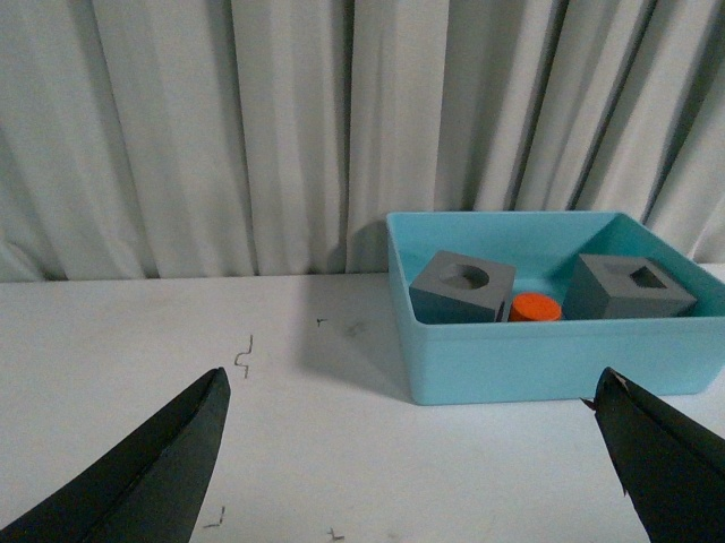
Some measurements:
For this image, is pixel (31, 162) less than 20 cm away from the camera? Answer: No.
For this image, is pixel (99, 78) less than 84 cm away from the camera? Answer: Yes.
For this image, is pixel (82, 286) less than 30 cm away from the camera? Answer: No.
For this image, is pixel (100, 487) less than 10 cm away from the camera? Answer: Yes.
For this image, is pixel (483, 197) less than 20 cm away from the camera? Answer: No.
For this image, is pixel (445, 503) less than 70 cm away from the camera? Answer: Yes.
